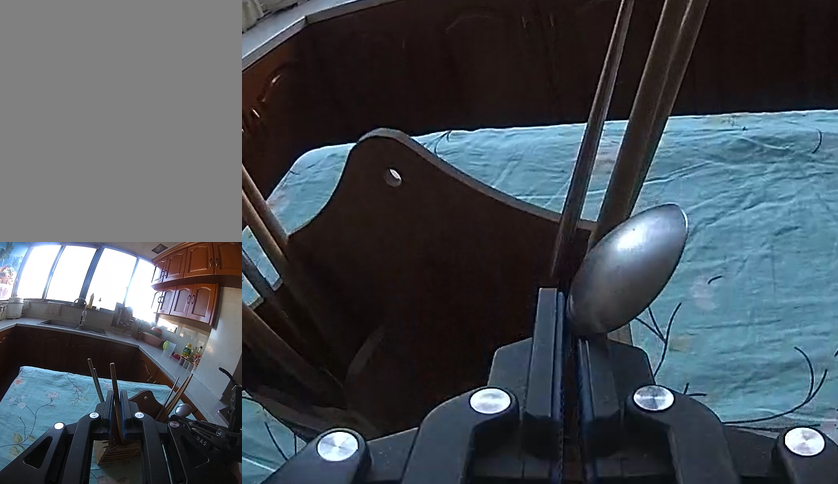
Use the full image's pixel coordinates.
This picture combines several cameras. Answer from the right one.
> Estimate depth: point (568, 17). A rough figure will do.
1.06 m
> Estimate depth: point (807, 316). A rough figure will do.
0.26 m
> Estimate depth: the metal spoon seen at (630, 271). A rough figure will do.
0.10 m
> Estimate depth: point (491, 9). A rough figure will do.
1.09 m
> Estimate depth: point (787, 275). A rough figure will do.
0.29 m
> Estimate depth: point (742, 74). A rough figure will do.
1.04 m
